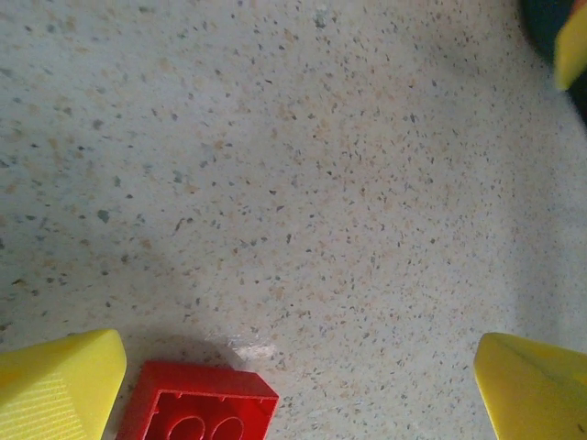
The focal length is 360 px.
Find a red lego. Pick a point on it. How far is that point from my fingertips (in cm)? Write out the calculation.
Where the fingertips would meet: pixel (298, 350), depth ≈ 9.3 cm
Red lego: pixel (180, 401), depth ≈ 12.1 cm
Ahead = object depth - fingertip depth = 12.1 - 9.3 = 2.8 cm
Right of the fingertips ≈ -4.0 cm
Down from the fingertips ≈ 2.8 cm
Total distance = sqrt(ahead^2 + right^2 + down^2) = sqrt(2.8^2 + (-4.0)^2 + 2.8^2) = 5.6 cm
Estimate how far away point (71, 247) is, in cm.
11.0
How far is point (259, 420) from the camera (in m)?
0.13
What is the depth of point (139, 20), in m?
0.11
